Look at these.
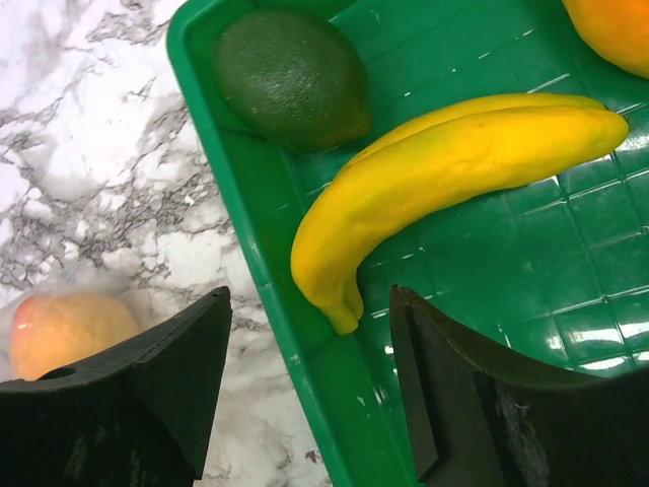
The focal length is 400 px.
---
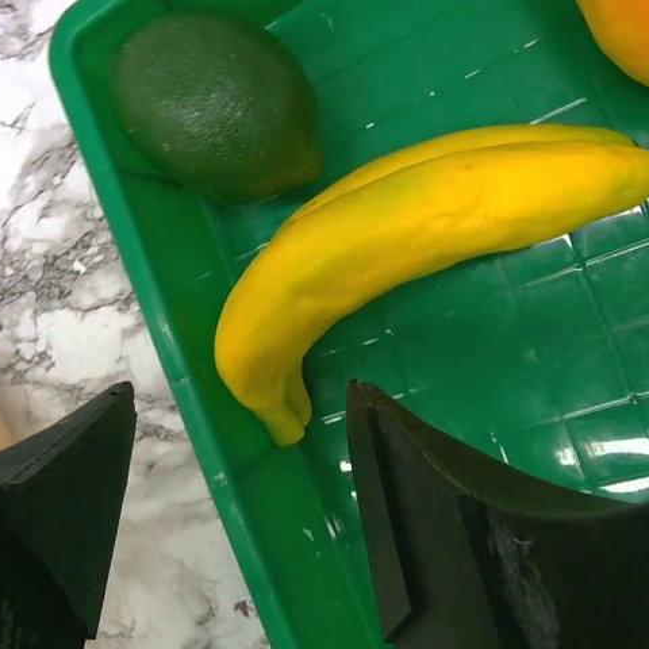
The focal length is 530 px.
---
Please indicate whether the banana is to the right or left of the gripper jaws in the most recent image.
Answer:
right
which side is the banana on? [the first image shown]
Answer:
right
